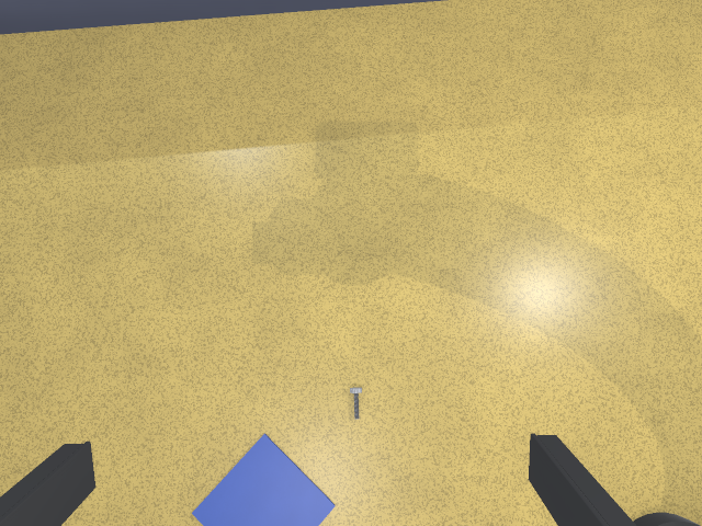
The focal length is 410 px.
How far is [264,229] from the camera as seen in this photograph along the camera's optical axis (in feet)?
1.179

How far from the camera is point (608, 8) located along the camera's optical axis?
41.5 centimetres

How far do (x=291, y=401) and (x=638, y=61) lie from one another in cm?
45.6

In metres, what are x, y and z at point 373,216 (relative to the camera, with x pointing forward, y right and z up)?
(0.364, 0.020, 0.041)

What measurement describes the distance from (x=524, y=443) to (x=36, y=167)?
18.79 inches

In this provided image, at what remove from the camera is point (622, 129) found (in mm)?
387

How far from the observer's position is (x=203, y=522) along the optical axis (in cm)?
31.0

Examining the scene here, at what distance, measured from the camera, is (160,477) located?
317mm

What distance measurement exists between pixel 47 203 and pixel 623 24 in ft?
1.868

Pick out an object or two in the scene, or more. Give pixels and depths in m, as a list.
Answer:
- tile (264, 493): 0.314 m
- bolt (355, 400): 0.326 m

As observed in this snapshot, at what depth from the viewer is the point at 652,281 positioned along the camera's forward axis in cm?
35.8

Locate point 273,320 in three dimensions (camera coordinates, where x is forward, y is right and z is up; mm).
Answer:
(344, -64, -48)

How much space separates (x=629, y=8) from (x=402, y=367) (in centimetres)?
42.4

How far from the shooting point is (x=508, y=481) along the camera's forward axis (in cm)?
32.3

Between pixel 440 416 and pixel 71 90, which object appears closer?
pixel 440 416

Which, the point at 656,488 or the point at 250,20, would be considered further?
the point at 250,20

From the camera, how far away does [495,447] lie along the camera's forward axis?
12.89 inches

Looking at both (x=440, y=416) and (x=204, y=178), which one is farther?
(x=204, y=178)
